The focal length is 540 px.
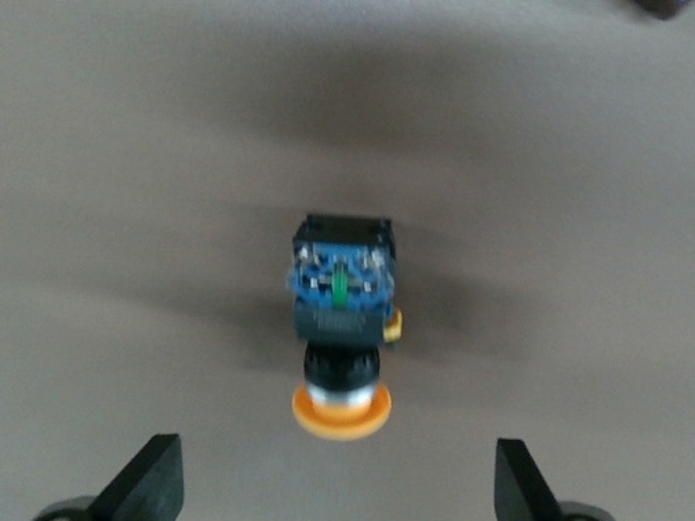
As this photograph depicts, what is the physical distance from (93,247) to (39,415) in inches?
3.87

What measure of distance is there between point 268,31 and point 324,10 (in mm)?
20

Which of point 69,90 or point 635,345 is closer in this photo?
point 69,90

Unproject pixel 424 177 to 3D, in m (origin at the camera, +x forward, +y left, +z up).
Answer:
(0.190, -0.028, 0.030)

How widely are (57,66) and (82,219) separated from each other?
0.06m

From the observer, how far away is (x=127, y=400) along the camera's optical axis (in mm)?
248

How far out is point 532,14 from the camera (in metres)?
0.16

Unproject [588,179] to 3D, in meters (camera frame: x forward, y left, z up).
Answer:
(0.184, -0.085, 0.029)

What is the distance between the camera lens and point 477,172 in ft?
0.61

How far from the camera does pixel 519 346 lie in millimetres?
216

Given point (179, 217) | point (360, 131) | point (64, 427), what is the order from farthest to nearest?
point (64, 427) > point (179, 217) > point (360, 131)

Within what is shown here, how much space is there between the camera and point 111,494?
0.400 feet

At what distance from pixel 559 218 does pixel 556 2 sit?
0.239 ft

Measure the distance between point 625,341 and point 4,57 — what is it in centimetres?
25.2

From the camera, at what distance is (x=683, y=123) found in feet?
0.56

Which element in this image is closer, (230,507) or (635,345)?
(635,345)

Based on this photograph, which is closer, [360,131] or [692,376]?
[360,131]

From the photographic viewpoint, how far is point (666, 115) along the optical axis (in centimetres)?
17.1

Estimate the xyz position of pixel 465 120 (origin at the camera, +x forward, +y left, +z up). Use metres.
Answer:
(0.180, -0.040, 0.048)

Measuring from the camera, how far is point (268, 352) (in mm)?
230

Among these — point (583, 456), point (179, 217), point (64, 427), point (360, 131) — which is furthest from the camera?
point (64, 427)

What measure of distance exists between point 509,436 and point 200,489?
15.3 cm

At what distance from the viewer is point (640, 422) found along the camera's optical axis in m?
0.23
